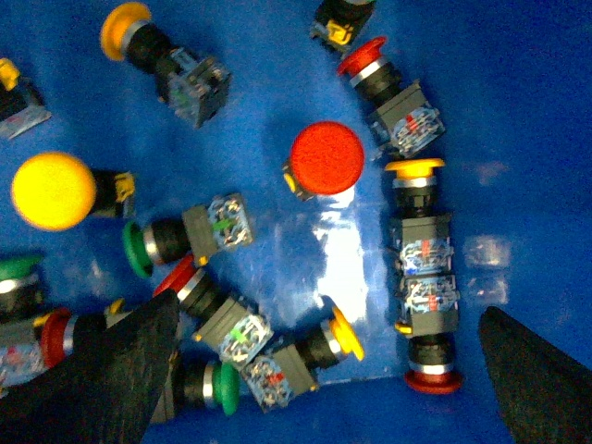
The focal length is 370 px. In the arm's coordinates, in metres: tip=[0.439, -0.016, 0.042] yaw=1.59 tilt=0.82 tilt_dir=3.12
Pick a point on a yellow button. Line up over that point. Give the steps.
Yellow button: pixel (347, 333)
Spot straight below the gripper: (293, 326)
Gap right in the picture ≈ 0.032 m
Gap up in the picture ≈ -0.005 m
Picture right, in the arm's axes = (cos(yaw), sin(yaw)) = (cos(1.59), sin(1.59)) = (-0.019, 1.000)
Picture up, in the arm's axes = (-sin(yaw), cos(yaw)) = (-1.000, -0.019)
Move = gap right * picture right + gap up * picture up = 0.032 * (-0.019, 1.000) + (-0.005) * (-1.000, -0.019) = (0.004, 0.032) m
Target = tip + move = (0.439, -0.016) + (0.004, 0.032) = (0.443, 0.016) m
Distance to move = sqrt(0.004^2 + 0.032^2) = 0.032 m
Lined up before the move (within 0.02 m)? 0.032 >= 0.02, so no
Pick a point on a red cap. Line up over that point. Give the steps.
Red cap: pixel (326, 159)
Spot straight below the gripper: (293, 326)
Gap right in the picture ≈ 0.011 m
Gap up in the picture ≈ 0.079 m
Picture right, in the arm's axes = (cos(yaw), sin(yaw)) = (cos(1.59), sin(1.59)) = (-0.019, 1.000)
Picture up, in the arm's axes = (-sin(yaw), cos(yaw)) = (-1.000, -0.019)
Move = gap right * picture right + gap up * picture up = 0.011 * (-0.019, 1.000) + 0.079 * (-1.000, -0.019) = (-0.079, 0.009) m
Target = tip + move = (0.439, -0.016) + (-0.079, 0.009) = (0.360, -0.007) m
Distance to move = sqrt((-0.079)^2 + 0.009^2) = 0.080 m
Lined up before the move (within 0.02 m)? 0.080 >= 0.02, so no
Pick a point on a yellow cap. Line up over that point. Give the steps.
Yellow cap: pixel (54, 191)
Spot straight below the gripper: (293, 326)
Gap right in the picture ≈ -0.123 m
Gap up in the picture ≈ 0.058 m
Picture right, in the arm's axes = (cos(yaw), sin(yaw)) = (cos(1.59), sin(1.59)) = (-0.019, 1.000)
Picture up, in the arm's axes = (-sin(yaw), cos(yaw)) = (-1.000, -0.019)
Move = gap right * picture right + gap up * picture up = -0.123 * (-0.019, 1.000) + 0.058 * (-1.000, -0.019) = (-0.056, -0.124) m
Target = tip + move = (0.439, -0.016) + (-0.056, -0.124) = (0.383, -0.140) m
Distance to move = sqrt((-0.056)^2 + (-0.124)^2) = 0.136 m
Lined up before the move (within 0.02 m)? 0.136 >= 0.02, so no
